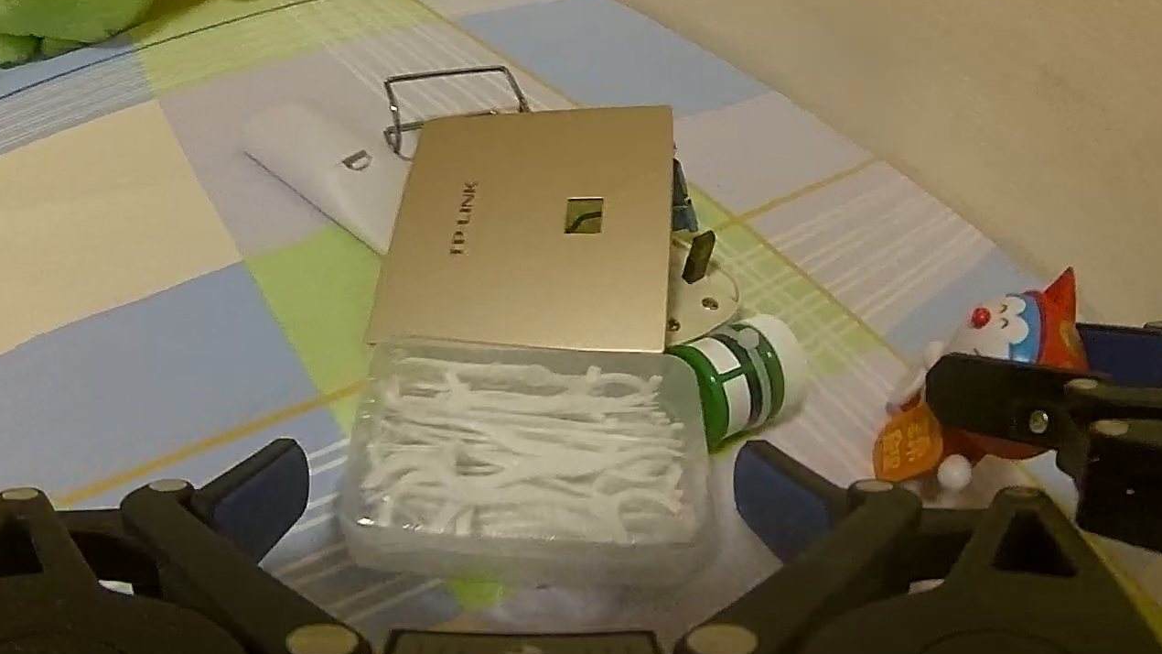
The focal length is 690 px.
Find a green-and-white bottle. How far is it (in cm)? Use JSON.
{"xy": [739, 376], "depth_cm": 17.5}
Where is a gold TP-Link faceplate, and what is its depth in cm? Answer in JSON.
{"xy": [532, 223], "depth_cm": 20.4}
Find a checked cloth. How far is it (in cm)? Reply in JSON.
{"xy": [86, 283], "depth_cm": 21.5}
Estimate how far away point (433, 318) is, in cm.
19.6
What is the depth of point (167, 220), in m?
0.24
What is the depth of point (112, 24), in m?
0.34
